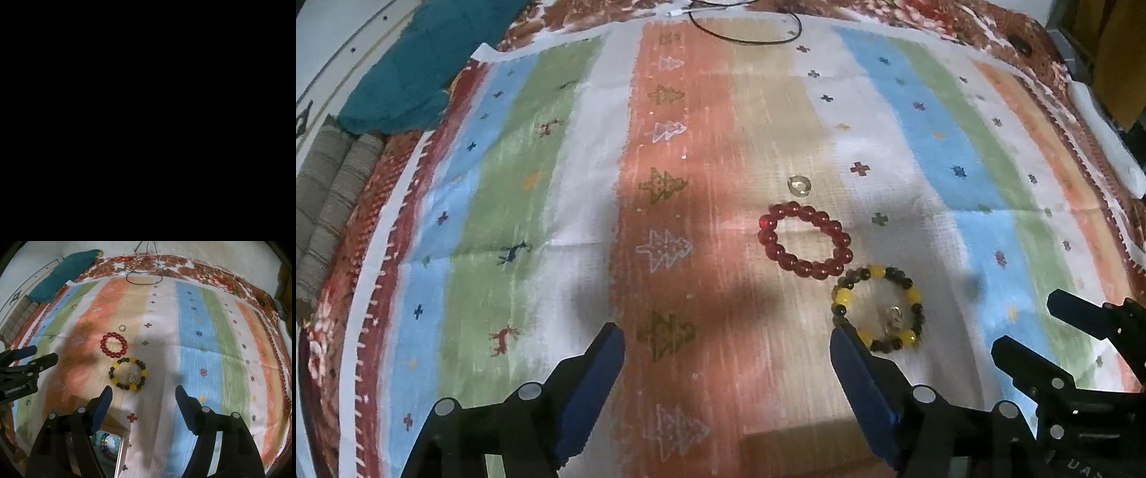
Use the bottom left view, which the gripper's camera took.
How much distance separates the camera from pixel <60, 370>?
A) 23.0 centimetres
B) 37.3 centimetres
A
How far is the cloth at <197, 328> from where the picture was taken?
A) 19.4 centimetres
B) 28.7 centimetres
B
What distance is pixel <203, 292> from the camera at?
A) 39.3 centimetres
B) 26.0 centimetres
A
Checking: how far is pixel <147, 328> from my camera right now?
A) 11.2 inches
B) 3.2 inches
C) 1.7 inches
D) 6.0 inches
A
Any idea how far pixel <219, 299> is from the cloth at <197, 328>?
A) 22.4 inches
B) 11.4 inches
B
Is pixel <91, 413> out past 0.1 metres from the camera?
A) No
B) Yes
A
